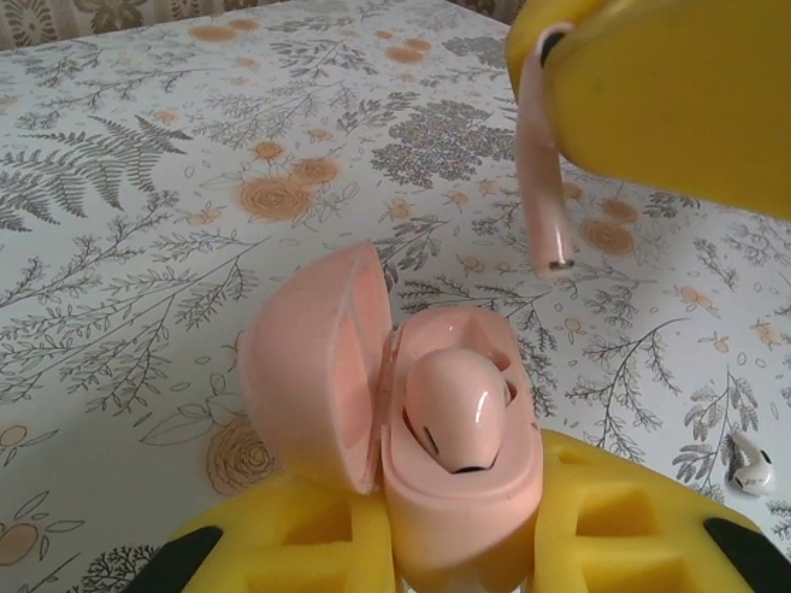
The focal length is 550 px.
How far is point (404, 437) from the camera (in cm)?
6.8
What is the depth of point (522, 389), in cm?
7.9
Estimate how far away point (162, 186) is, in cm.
33.0
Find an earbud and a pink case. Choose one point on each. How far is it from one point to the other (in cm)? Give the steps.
Earbud: at (457, 392), depth ≈ 6.5 cm
Pink case: at (325, 361), depth ≈ 6.2 cm
Gap in the image plane ≈ 1.5 cm
Depth gap = 6.5 − 6.2 = 0.3 cm
Total distance = √(gap in the image plane² + depth gap²) = √(1.5² + 0.3²) = 1.5 cm
